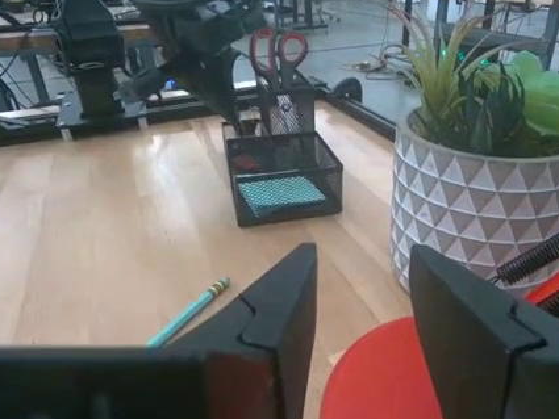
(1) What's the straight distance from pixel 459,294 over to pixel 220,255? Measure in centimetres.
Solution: 31.3 cm
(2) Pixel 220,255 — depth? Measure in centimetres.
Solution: 37.5 cm
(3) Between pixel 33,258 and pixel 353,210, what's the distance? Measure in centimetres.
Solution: 29.1 cm
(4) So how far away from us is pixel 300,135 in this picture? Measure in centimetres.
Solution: 49.2 cm
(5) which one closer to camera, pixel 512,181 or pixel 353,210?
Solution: pixel 512,181
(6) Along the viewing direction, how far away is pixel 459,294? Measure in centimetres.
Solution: 7.4 cm
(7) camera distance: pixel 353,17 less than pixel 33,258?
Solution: no
